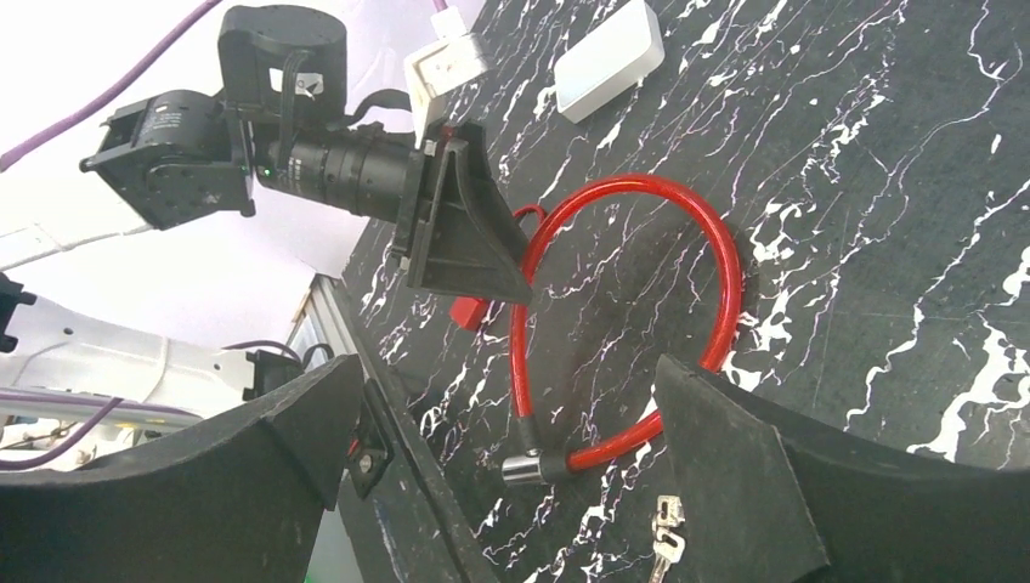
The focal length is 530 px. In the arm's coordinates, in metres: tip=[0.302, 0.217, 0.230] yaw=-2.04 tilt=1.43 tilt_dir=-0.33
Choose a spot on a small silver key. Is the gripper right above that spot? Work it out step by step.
Small silver key: pixel (671, 543)
Spot straight below the gripper: (791, 464)
Error right in the image: about -0.081 m
Error up in the image: about -0.034 m
Image right, in the arm's axes = (cos(yaw), sin(yaw)) = (cos(-2.04), sin(-2.04)) = (-0.452, -0.892)
Image up, in the arm's axes = (-sin(yaw), cos(yaw)) = (0.892, -0.452)
Move = error right * image right + error up * image up = -0.081 * (-0.452, -0.892) + (-0.034) * (0.892, -0.452) = (0.006, 0.088) m
New position = tip + move = (0.302, 0.217) + (0.006, 0.088) = (0.308, 0.305) m
Length of the move = sqrt(0.006^2 + 0.088^2) = 0.088 m
Lined up (within 0.02 m)? 0.088 >= 0.02, so no
